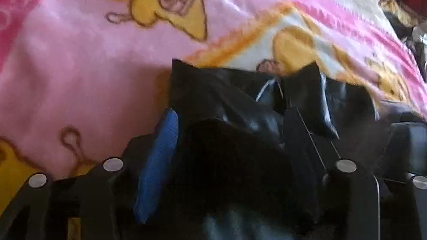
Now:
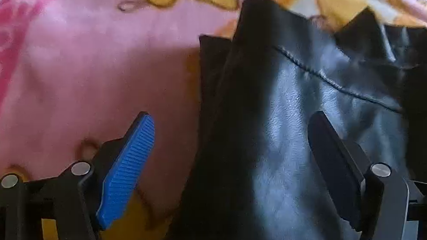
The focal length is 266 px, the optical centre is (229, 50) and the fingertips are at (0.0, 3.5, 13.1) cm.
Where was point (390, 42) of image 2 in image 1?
[327, 94]
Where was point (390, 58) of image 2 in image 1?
[324, 108]
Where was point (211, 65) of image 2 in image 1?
[179, 87]
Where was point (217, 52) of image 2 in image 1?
[185, 78]
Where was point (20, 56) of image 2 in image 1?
[16, 41]
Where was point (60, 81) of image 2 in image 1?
[51, 73]
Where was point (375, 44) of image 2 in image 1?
[312, 94]
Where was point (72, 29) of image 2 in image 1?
[64, 28]
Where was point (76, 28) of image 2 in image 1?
[68, 27]
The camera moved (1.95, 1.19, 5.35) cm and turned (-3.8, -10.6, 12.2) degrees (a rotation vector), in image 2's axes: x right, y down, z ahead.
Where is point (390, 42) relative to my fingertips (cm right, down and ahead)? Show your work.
Same point in image 1: (327, 94)
Lens distortion: too large to triangulate
Estimated depth ≈ 28.7 cm
Right of the camera ≈ 20.1 cm
Down from the camera ≈ -1.1 cm
Offset = (right, down, depth) - fingertips = (20.1, -1.1, 28.7) - (0.0, 3.5, 13.1) = (20.1, -4.6, 15.6) cm
Is that point where the fingertips would close? no
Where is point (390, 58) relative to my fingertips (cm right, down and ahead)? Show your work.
Same point in image 1: (324, 108)
Lens distortion: too large to triangulate
Estimated depth ≈ 25.7 cm
Right of the camera ≈ 18.0 cm
Down from the camera ≈ 0.9 cm
Offset = (right, down, depth) - fingertips = (18.0, 0.9, 25.7) - (0.0, 3.5, 13.1) = (18.0, -2.6, 12.6) cm
Is that point where the fingertips would close? no
